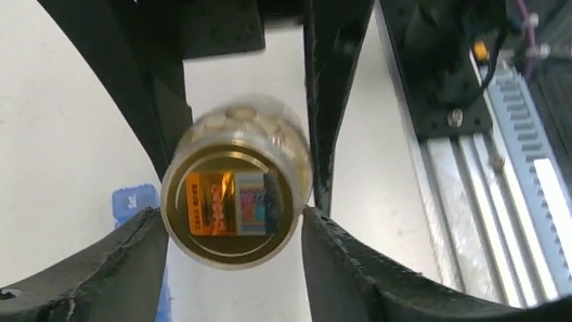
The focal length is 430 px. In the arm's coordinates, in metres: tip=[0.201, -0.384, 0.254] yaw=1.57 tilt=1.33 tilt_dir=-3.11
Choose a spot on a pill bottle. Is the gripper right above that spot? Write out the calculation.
Pill bottle: at (237, 178)
Going straight down, the gripper lands at: (232, 218)
Error right in the image ≈ 0.005 m
Error up in the image ≈ -0.001 m
Image right, in the arm's axes = (cos(yaw), sin(yaw)) = (cos(1.57), sin(1.57)) = (0.001, 1.000)
Image up, in the arm's axes = (-sin(yaw), cos(yaw)) = (-1.000, 0.001)
Move = error right × image right + error up × image up = 0.005 × (0.001, 1.000) + (-0.001) × (-1.000, 0.001) = (0.001, 0.005) m
Target = tip + move = (0.201, -0.384) + (0.001, 0.005) = (0.202, -0.379) m
Distance to move = √(0.001² + 0.005²) = 0.005 m
Lined up (within 0.02 m)? 0.005 < 0.02, so yes
